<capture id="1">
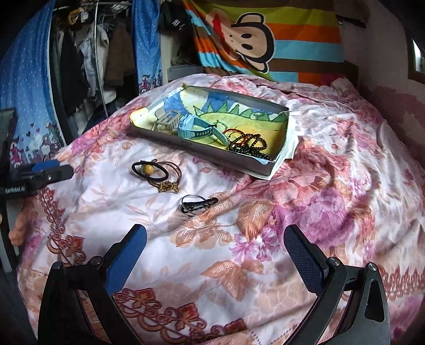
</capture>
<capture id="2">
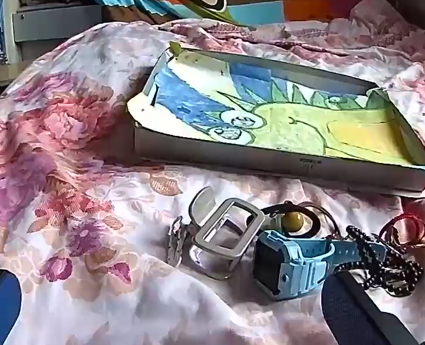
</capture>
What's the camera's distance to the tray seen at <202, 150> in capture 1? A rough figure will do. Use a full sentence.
The depth of the tray seen at <202, 150> in capture 1 is 12 inches.
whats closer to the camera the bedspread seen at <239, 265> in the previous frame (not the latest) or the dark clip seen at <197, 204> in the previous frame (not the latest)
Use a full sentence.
Between the dark clip seen at <197, 204> in the previous frame (not the latest) and the bedspread seen at <239, 265> in the previous frame (not the latest), the nearer to the camera turns out to be the bedspread.
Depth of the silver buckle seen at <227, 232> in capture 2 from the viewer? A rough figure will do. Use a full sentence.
The z-distance from the camera to the silver buckle seen at <227, 232> in capture 2 is 11 inches.
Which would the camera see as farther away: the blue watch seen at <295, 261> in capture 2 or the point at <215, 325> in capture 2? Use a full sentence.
Of the blue watch seen at <295, 261> in capture 2 and the point at <215, 325> in capture 2, the one farther from the camera is the blue watch seen at <295, 261> in capture 2.
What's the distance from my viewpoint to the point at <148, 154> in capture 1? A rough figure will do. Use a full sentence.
Measured from the camera, the point at <148, 154> in capture 1 is 12 inches away.
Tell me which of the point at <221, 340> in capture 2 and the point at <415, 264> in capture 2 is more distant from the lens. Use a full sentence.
As for the point at <221, 340> in capture 2 and the point at <415, 264> in capture 2, the farther away is the point at <415, 264> in capture 2.
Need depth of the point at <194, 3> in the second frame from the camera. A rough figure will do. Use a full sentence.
Judging by eye, the point at <194, 3> in the second frame is 59 inches from the camera.
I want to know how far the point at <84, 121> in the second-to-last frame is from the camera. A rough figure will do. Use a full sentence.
The estimated depth of the point at <84, 121> in the second-to-last frame from the camera is 40 inches.
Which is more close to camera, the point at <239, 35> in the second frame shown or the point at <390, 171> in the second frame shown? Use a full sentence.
Of the point at <239, 35> in the second frame shown and the point at <390, 171> in the second frame shown, the shallower in depth is the point at <390, 171> in the second frame shown.
